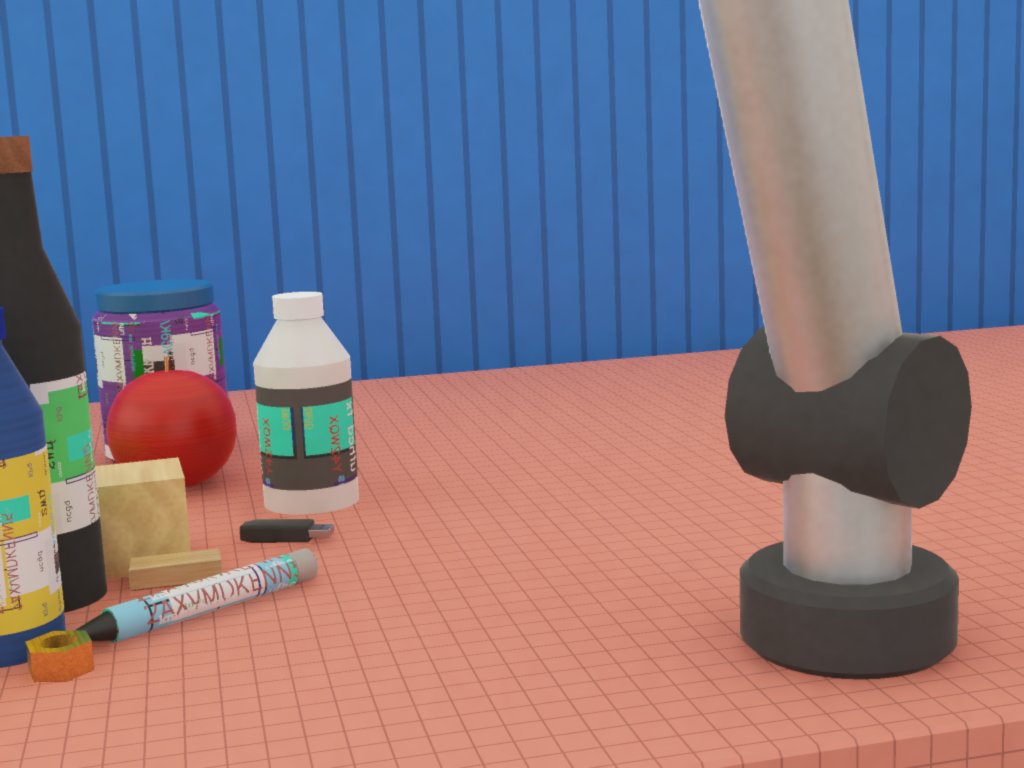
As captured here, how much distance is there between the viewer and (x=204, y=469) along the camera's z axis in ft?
2.95

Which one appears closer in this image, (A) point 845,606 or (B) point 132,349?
(A) point 845,606

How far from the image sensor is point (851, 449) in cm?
54.9

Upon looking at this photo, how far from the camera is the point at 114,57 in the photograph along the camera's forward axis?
1.26 m

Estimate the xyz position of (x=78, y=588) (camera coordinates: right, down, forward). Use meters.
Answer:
(-0.214, 0.101, 0.689)

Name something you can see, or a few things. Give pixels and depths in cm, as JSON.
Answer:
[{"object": "nut", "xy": [60, 656], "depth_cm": 59.6}, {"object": "cube", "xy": [141, 512], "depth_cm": 73.5}]

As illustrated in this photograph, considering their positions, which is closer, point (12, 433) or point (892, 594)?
point (892, 594)

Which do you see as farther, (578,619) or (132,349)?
(132,349)

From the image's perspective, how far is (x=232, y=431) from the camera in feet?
2.99

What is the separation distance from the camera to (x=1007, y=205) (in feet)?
4.90

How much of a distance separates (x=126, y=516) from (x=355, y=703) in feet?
0.75

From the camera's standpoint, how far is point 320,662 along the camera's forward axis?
608mm

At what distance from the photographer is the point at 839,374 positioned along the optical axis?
0.55 meters

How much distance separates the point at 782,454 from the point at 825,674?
91 millimetres

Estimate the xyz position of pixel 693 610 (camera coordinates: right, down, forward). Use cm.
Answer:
(8.5, 10.6, 65.2)

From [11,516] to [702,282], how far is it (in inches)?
36.66

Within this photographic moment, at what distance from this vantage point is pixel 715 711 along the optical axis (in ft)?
1.77

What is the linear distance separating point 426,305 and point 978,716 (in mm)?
900
